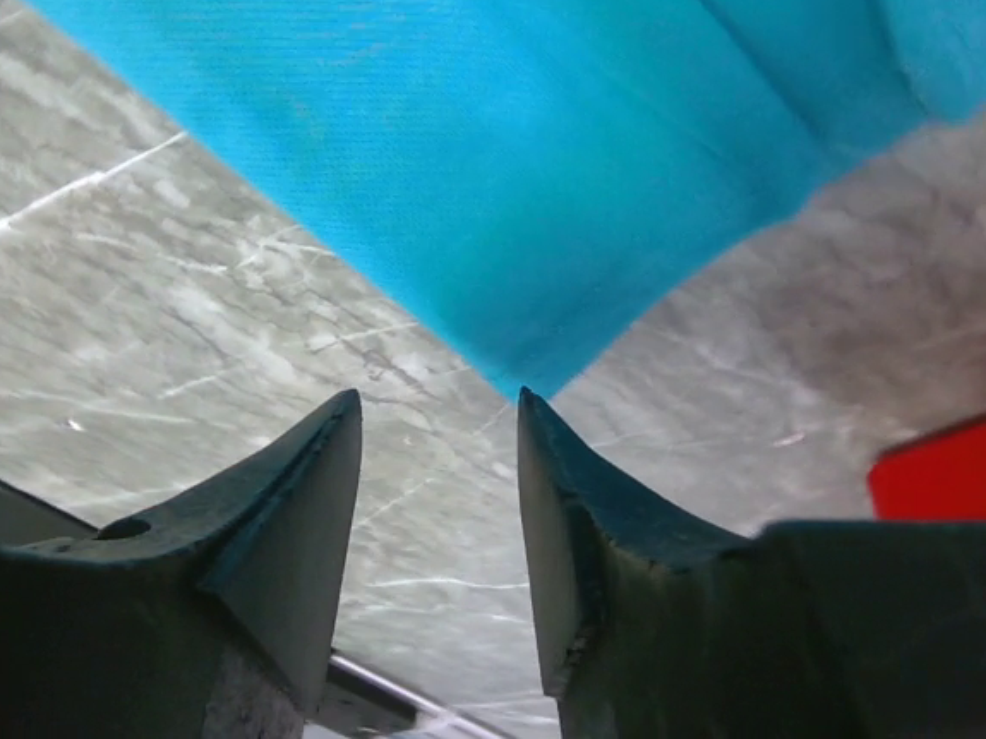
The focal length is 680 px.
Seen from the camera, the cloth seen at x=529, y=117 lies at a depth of 15.2 cm.
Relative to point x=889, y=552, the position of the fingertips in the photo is higher.
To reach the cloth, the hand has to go right.
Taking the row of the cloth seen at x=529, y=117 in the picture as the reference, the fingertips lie below it.
